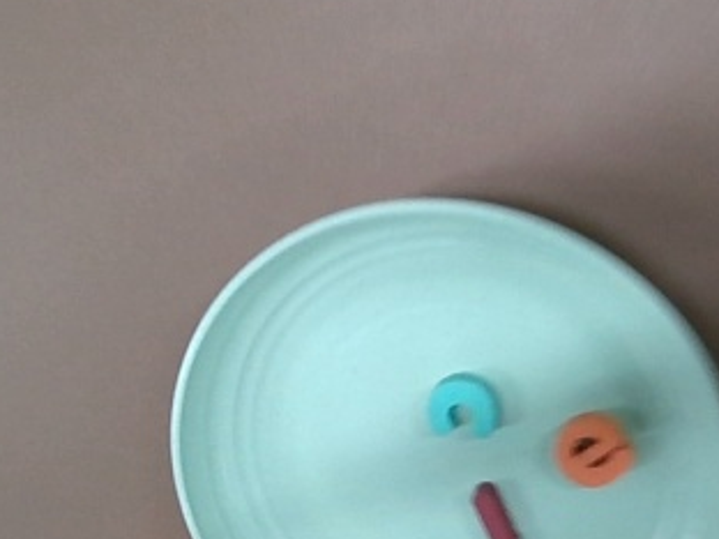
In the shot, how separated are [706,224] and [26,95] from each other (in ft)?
0.768

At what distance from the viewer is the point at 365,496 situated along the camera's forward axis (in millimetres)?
325

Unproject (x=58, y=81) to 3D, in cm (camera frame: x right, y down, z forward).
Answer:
(-10.0, -6.3, 32.9)

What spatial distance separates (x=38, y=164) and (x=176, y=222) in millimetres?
53

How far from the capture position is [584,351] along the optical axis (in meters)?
0.285

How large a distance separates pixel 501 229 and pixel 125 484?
19.0 cm

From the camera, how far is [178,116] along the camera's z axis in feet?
1.046

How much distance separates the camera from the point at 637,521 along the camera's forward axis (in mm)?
292

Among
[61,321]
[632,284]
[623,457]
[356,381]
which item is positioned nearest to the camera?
[632,284]

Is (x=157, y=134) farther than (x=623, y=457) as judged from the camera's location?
Yes

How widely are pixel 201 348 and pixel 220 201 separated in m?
0.052

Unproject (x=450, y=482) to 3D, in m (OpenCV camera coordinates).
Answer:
(0.032, 0.076, 0.313)

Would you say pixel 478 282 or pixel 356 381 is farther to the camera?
pixel 356 381

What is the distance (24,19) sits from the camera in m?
0.327

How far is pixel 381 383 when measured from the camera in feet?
1.024

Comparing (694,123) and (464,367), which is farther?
(464,367)

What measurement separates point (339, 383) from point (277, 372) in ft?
0.072

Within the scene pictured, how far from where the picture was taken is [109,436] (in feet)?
1.186

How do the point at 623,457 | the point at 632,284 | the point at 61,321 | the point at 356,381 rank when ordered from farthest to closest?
1. the point at 61,321
2. the point at 356,381
3. the point at 623,457
4. the point at 632,284

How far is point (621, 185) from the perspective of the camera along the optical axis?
278 millimetres

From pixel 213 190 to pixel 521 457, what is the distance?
5.54 inches

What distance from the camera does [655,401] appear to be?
0.278 metres

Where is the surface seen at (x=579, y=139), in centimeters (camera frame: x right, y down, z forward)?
(6.9, -4.1, 27.9)
